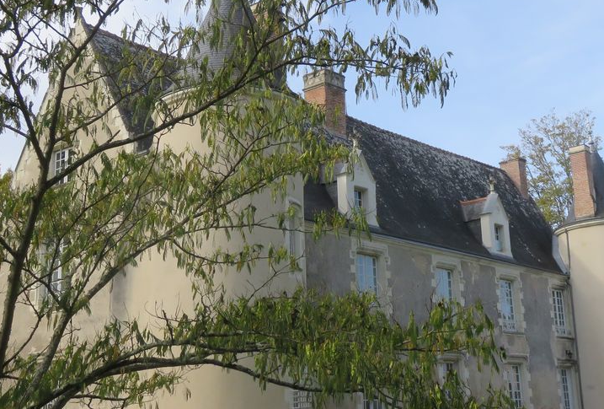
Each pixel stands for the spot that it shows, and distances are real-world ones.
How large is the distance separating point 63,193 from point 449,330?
3613 mm

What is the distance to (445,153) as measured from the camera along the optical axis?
22717 mm

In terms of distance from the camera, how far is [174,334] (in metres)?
6.20

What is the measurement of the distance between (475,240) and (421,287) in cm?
306

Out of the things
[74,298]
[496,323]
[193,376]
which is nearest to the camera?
[74,298]

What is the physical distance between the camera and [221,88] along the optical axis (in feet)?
20.7

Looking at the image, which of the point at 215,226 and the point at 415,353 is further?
the point at 215,226

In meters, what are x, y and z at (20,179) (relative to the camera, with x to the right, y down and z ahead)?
(-5.36, -0.48, 14.81)

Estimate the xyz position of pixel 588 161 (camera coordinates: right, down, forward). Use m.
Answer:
(7.95, -1.19, 22.17)

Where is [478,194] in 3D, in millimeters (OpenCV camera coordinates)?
(4877, -280, 22024)

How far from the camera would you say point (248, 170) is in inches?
274

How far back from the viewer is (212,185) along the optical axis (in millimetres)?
7030

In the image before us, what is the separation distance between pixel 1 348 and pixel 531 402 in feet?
52.2

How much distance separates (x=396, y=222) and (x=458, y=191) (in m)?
4.71

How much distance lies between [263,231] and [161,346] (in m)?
6.15

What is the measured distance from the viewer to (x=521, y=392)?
19.2 m

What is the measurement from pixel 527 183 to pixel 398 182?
8876 millimetres

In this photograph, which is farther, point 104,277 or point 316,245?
point 316,245

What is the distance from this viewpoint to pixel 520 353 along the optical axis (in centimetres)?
1912

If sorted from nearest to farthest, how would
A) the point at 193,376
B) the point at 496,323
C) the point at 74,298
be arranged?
the point at 74,298, the point at 193,376, the point at 496,323

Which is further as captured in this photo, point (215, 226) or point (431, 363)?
point (215, 226)

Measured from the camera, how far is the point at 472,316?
5.39 metres

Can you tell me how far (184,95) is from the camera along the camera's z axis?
6921 millimetres
